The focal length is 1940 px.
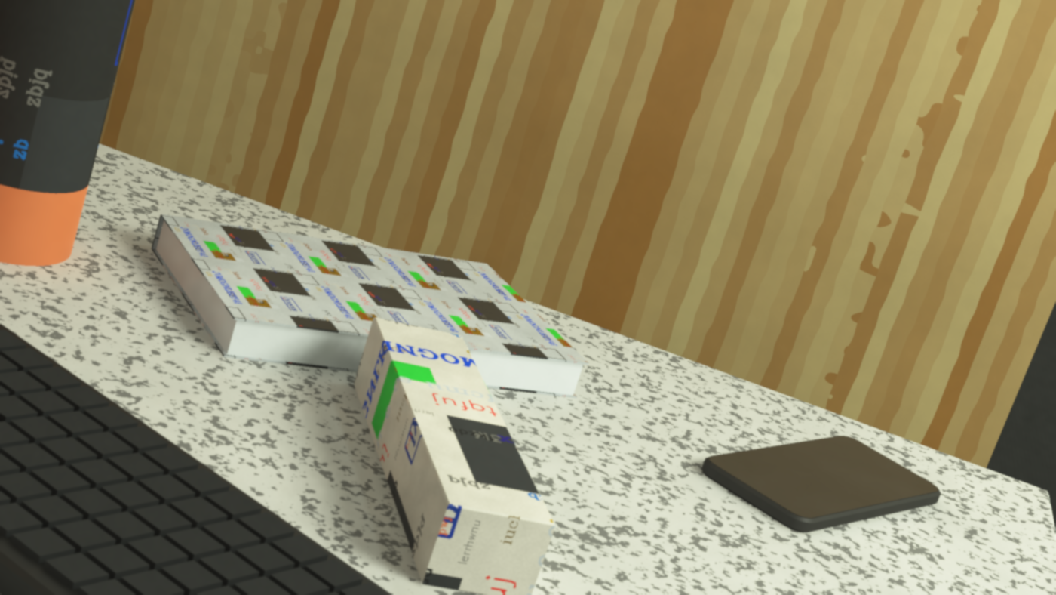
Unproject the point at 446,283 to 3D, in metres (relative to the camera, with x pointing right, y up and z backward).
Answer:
(-0.046, 0.008, -1.101)

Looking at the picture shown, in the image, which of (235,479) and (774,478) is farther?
(774,478)

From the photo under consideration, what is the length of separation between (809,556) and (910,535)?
93 millimetres

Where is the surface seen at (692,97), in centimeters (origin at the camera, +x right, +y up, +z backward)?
(12.5, 15.2, -147.6)

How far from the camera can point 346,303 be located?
3.335ft

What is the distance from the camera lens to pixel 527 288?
5.049 ft

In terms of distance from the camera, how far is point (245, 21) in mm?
1531

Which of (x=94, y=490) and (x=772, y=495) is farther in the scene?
(x=772, y=495)

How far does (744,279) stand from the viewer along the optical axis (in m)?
1.50

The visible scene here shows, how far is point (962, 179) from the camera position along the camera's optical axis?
145.2 centimetres

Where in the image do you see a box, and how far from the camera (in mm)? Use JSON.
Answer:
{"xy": [451, 463], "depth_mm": 819}

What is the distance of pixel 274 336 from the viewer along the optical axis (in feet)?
3.16

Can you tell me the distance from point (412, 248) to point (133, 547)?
85.2 cm

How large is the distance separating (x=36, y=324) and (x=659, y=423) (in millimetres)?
338

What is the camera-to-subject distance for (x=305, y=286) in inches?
40.24

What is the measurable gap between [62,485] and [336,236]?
0.47 meters

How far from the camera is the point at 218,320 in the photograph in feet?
3.19

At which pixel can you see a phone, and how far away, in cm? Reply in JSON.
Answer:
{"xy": [820, 482], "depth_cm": 102.3}

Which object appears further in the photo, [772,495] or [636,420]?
[636,420]
